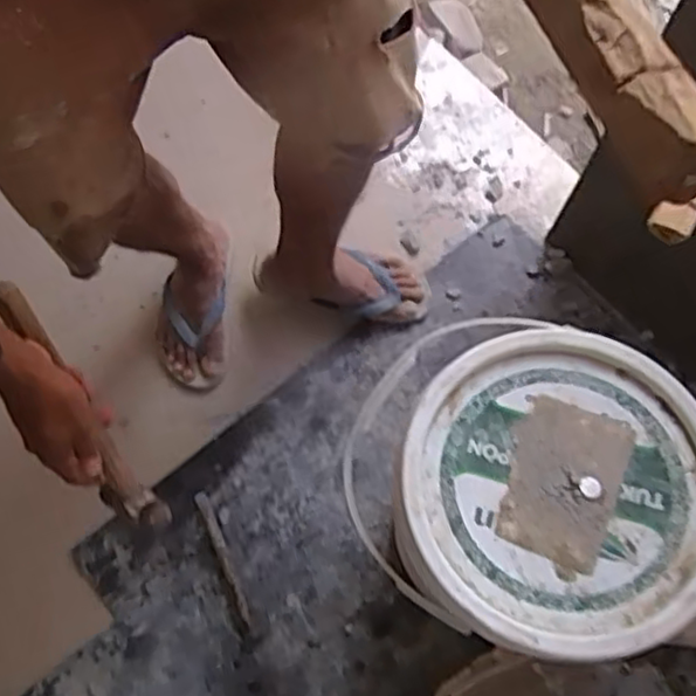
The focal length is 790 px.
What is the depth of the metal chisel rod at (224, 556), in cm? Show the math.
Edge pixels: (199, 492), (251, 635)
True span ≈ 20.5 cm
Span in the image = sqrt((251 - 199)^2 + (635 - 492)^2) = 152 px
Depth = focal length * true span / span in the image = 790 * 20.5 / 152 = 106.5 cm
